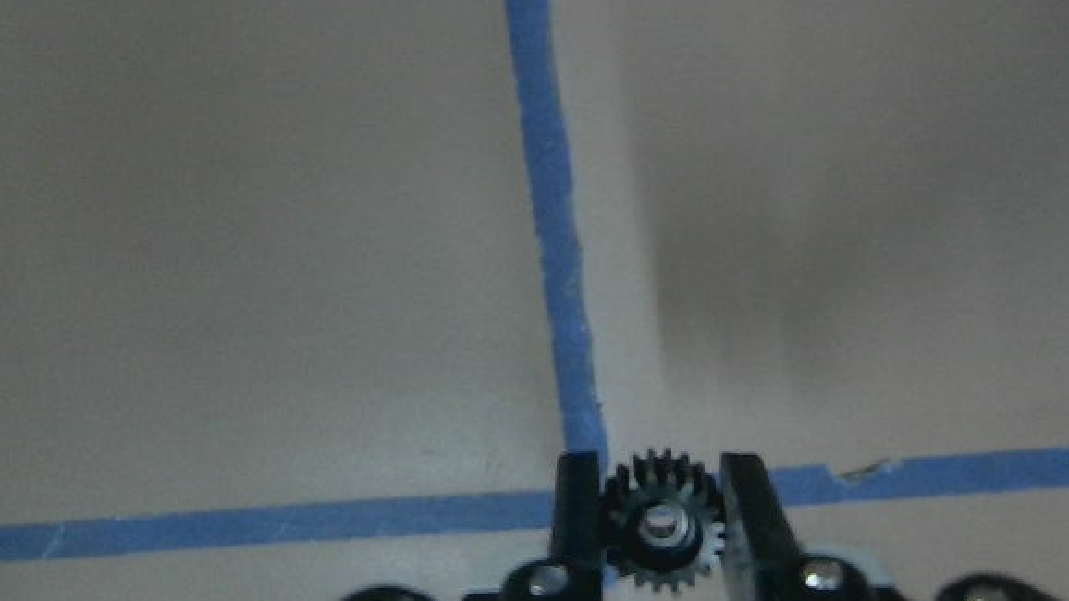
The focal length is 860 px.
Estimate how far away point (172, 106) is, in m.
0.197
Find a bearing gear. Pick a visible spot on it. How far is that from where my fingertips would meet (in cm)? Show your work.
Where the fingertips would meet: at (659, 509), depth: about 16.0 cm
Bearing gear: at (663, 511), depth: about 15.6 cm
Forward = object depth - fingertip depth = 15.6 - 16.0 = -0.4 cm
Right of the fingertips: about 0.0 cm
Down from the fingertips: about -0.1 cm
Total distance = sqrt(forward^2 + right^2 + down^2) = sqrt((-0.4)^2 + 0.0^2 + (-0.1)^2) = 0.4 cm
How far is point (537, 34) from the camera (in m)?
0.188
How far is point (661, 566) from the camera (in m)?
0.155
